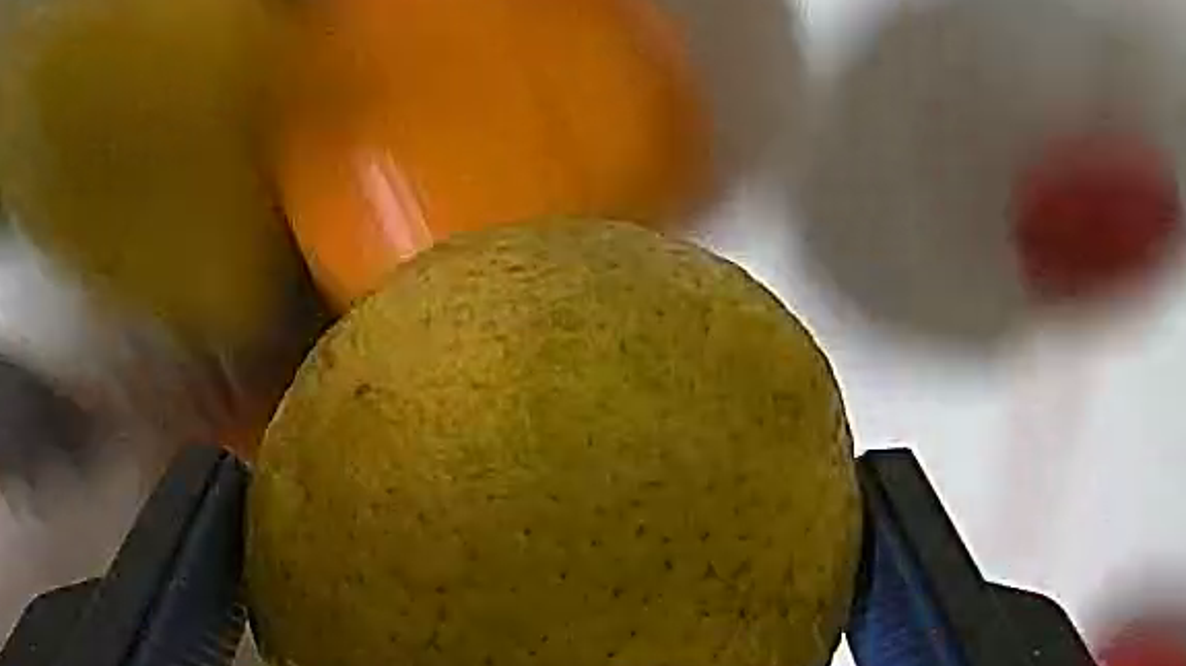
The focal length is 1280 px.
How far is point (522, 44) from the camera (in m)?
0.155
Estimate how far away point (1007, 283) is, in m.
0.180
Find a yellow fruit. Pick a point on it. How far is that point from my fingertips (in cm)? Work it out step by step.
Where the fingertips would meet: at (551, 501), depth ≈ 12.9 cm
Yellow fruit: at (551, 533), depth ≈ 8.5 cm
Ahead = object depth - fingertip depth = 8.5 - 12.9 = -4.4 cm
Right of the fingertips ≈ 0.0 cm
Down from the fingertips ≈ -1.0 cm
Total distance = √(ahead² + right² + down²) = √((-4.4)² + 0.0² + (-1.0)²) = 4.5 cm
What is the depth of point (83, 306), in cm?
24.5
